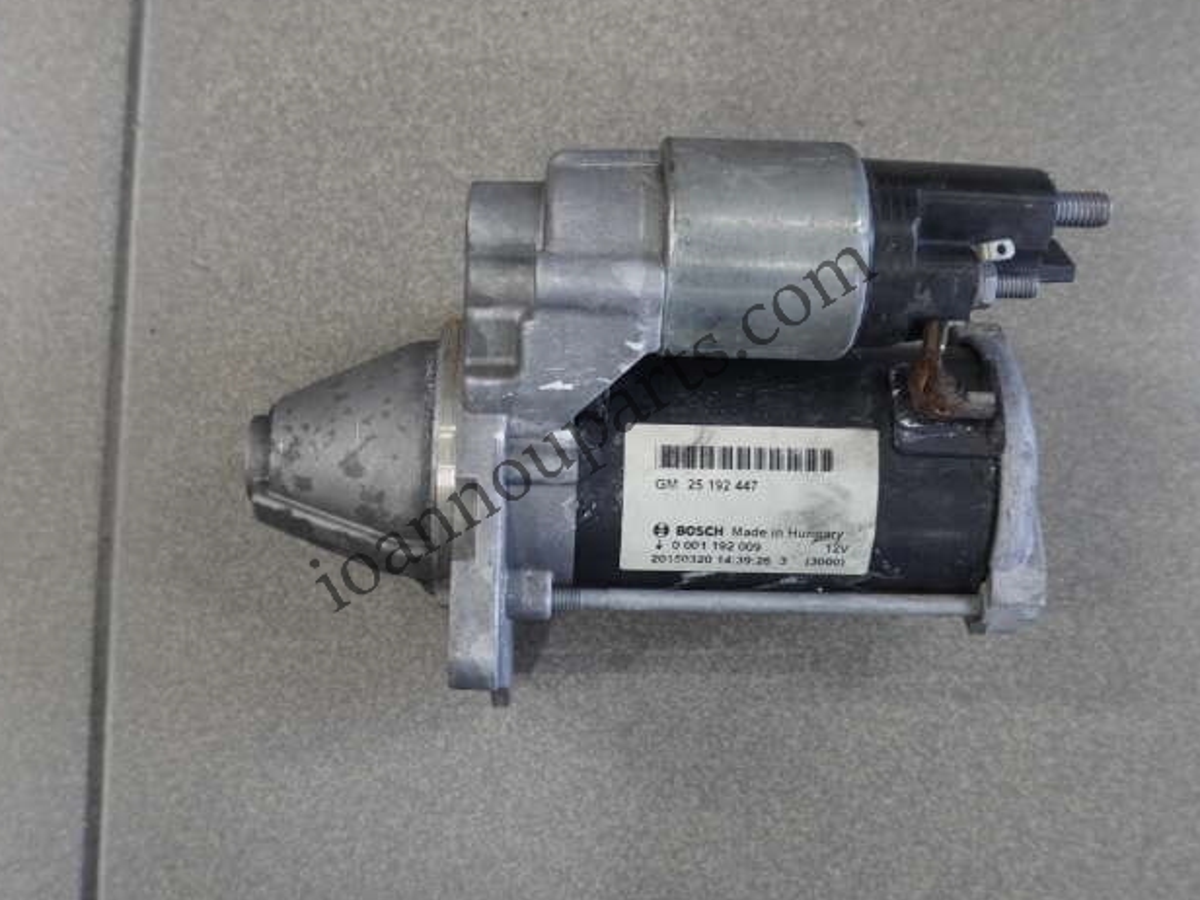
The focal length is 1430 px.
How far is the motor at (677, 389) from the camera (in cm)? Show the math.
Edges: (244, 485), (1020, 372)
Physical size ~ 18.0 cm
Apparent size = sqrt((1020 - 244)**2 + (485 - 372)**2) = 784 px
Depth = focal length * physical size / apparent size = 1430 * 18.0 / 784 = 32.8 cm
